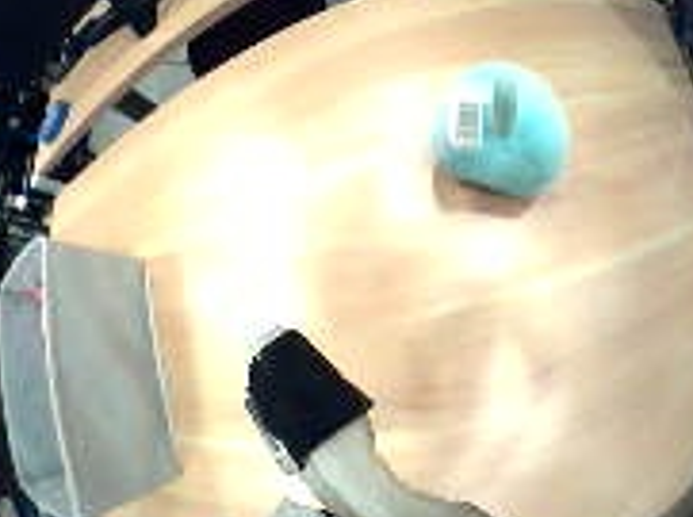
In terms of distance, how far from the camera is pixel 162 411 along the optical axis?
283 millimetres

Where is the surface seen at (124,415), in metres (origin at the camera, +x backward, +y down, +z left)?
(-0.225, 0.180, 0.234)

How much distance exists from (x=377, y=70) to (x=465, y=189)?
17.6 centimetres

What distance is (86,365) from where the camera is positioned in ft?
0.664

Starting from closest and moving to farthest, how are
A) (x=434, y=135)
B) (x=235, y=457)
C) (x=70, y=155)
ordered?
1. (x=434, y=135)
2. (x=235, y=457)
3. (x=70, y=155)

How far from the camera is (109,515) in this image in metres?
0.278

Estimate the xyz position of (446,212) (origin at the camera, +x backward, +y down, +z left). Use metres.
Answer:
(-0.281, -0.043, -0.096)

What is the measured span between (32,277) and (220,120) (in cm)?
38.0

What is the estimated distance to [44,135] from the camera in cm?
39.2

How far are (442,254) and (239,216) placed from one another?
227 millimetres

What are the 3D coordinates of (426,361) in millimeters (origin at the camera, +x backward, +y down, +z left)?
(-261, 91, -77)

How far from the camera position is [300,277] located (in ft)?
0.983

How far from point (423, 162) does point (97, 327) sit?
1.298ft

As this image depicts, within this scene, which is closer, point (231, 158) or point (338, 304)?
point (338, 304)

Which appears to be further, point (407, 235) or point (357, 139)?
point (357, 139)

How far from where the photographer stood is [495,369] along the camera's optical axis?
247mm

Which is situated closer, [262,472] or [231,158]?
[262,472]

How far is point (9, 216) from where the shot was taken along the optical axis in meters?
1.226

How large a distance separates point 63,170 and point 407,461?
8.217 feet

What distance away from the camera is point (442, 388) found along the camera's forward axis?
253 mm

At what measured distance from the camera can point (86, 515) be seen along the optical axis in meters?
0.131

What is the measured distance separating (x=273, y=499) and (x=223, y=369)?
6.54 inches

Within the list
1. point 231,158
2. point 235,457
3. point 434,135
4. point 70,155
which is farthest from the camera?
point 70,155
